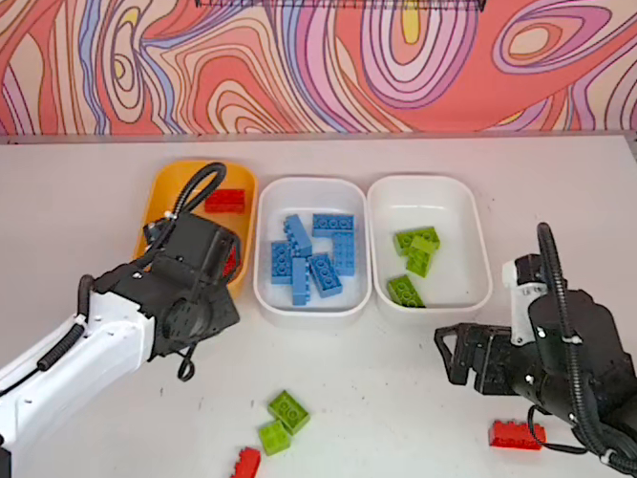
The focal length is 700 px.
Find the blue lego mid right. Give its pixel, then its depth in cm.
(322, 225), 108.8 cm
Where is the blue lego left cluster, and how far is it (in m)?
(281, 255), 1.050 m
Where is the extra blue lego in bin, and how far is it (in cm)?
(346, 245), 107.8 cm
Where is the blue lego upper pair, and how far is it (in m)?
(298, 235), 1.078 m
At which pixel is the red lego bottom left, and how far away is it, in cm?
(243, 474), 83.8 cm
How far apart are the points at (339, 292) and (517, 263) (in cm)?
33.7
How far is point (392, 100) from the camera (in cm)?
124.6
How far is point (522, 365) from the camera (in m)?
0.692
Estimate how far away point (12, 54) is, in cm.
114.7
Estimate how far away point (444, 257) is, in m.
1.070
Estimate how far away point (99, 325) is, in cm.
56.8
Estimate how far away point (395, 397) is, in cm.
93.2
